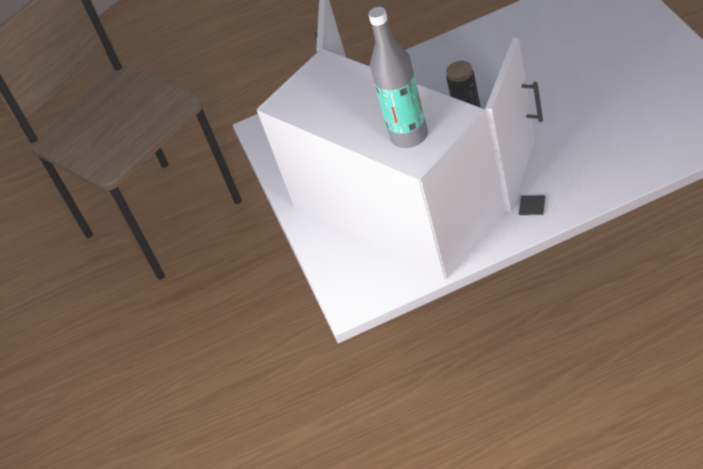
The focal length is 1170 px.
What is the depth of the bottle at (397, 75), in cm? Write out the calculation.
Actual span ≈ 7.3 cm
Edges: (374, 82), (413, 72)
Span in the image = √((413 - 374)² + (82 - 72)²) = 40 px
Distance from the camera = focal length × actual span / span in the image = 1170 × 7.3 / 40 = 213.5 cm
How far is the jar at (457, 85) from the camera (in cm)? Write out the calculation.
Actual span ≈ 6.3 cm
Edges: (448, 88), (475, 82)
Span in the image = √((475 - 448)² + (88 - 82)²) = 28 px
Distance from the camera = focal length × actual span / span in the image = 1170 × 6.3 / 28 = 263.2 cm
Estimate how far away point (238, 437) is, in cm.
336.1
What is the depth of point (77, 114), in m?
3.777
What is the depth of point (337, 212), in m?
2.536
